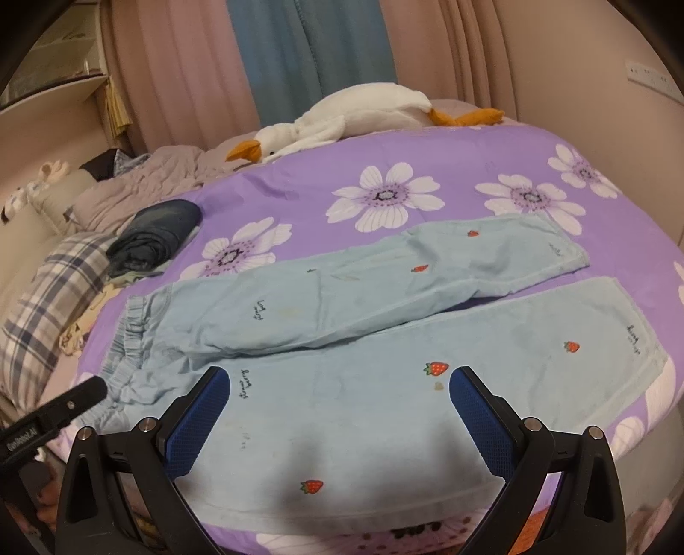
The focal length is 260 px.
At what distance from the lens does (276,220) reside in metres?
0.509

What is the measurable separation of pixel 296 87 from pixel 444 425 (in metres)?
1.482

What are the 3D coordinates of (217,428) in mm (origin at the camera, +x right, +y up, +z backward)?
(-114, -125, -200)

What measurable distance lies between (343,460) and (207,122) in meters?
1.627

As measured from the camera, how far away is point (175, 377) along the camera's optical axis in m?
0.237

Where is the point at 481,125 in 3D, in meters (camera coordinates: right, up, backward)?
(0.454, 0.546, -0.643)

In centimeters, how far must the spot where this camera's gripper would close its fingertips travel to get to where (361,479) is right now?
10.1

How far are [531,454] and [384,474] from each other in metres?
0.135

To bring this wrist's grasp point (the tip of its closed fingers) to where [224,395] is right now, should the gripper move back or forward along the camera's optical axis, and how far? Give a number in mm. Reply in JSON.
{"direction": "back", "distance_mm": 28}

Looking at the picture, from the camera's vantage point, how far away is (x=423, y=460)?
0.507 feet

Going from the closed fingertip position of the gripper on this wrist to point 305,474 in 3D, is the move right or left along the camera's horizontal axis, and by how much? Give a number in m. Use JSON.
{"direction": "left", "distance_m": 0.029}

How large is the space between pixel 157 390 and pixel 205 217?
0.520 metres

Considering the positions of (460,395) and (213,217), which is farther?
(213,217)

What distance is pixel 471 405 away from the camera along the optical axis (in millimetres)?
88

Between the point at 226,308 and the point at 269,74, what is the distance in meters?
1.364

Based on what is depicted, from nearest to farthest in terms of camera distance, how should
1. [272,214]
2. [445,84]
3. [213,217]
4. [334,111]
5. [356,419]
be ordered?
1. [356,419]
2. [272,214]
3. [213,217]
4. [334,111]
5. [445,84]

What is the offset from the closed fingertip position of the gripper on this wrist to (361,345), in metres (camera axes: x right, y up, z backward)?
(0.016, -0.012, -0.108)

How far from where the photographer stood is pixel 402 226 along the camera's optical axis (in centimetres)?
40.1

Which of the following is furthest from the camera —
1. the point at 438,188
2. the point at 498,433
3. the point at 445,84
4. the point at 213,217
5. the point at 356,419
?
the point at 445,84

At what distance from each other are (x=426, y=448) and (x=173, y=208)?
682 millimetres

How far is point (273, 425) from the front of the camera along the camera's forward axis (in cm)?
19.6

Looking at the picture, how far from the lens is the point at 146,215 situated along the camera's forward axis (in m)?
0.488

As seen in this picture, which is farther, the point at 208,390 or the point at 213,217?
the point at 213,217

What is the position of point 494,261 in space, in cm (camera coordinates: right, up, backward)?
(19.5, 3.9, -29.6)

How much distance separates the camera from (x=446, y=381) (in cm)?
19.7

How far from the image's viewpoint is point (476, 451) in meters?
0.148

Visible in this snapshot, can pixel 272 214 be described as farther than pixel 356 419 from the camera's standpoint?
Yes
